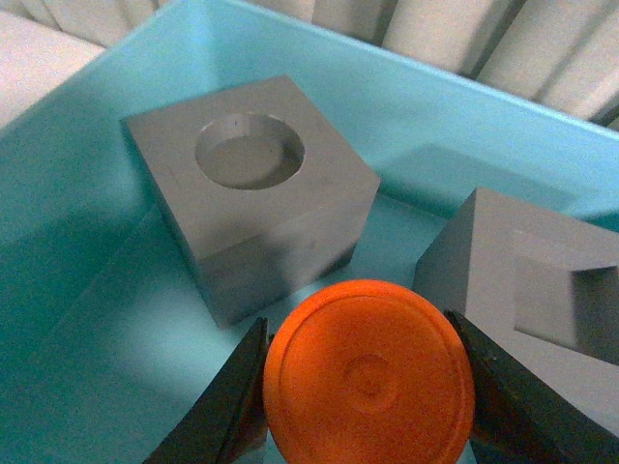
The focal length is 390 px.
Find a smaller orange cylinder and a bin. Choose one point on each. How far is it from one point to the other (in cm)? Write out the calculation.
Smaller orange cylinder: at (369, 371), depth ≈ 8.3 cm
Bin: at (77, 193), depth ≈ 18.3 cm
Gap across the image ≈ 13.4 cm
Depth gap = 18.3 - 8.3 = 10.0 cm
Distance = √(gap across the image² + depth gap²) = √(13.4² + 10.0²) = 16.7 cm
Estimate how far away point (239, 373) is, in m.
0.076
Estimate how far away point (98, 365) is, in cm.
19.6
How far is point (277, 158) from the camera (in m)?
0.189
